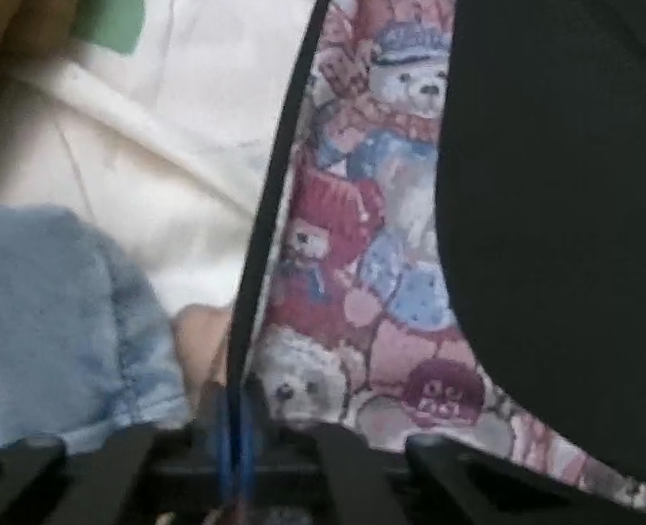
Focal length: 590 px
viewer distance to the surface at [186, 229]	0.18 m
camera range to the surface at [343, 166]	0.19 m
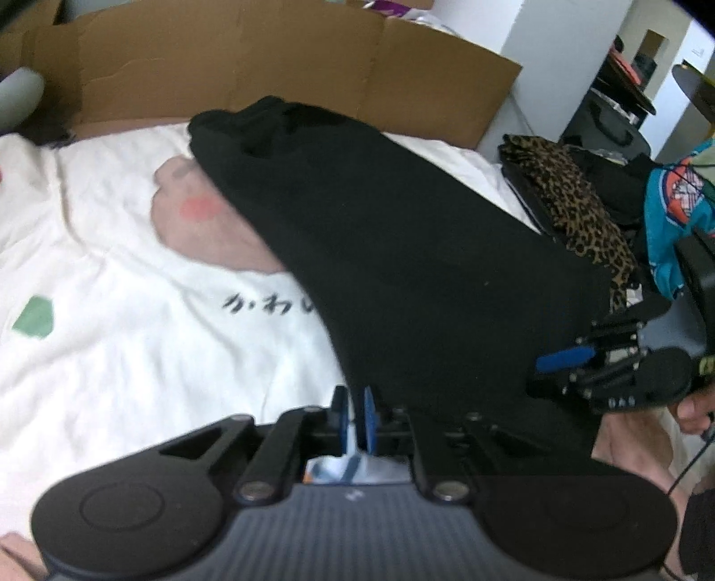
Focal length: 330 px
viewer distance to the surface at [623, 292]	0.36 m
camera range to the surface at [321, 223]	0.29 m
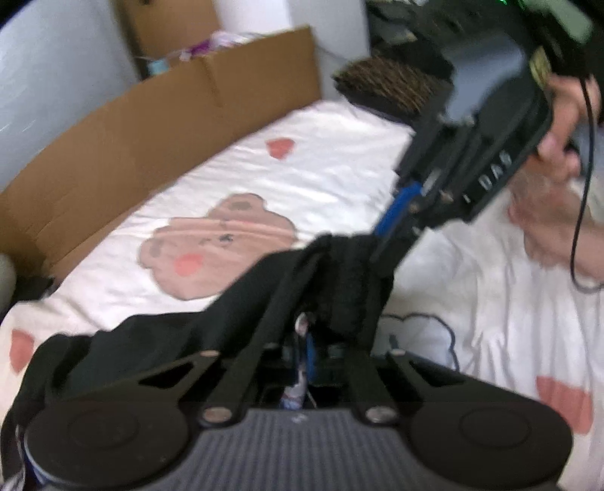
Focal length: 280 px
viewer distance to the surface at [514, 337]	0.19 m
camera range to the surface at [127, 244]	0.35 m
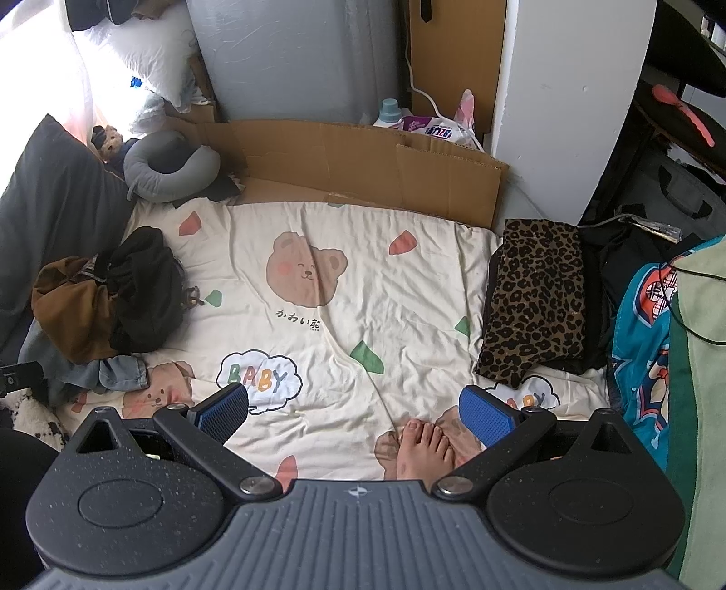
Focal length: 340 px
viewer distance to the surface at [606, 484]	0.05 m
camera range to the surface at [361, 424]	0.59 m
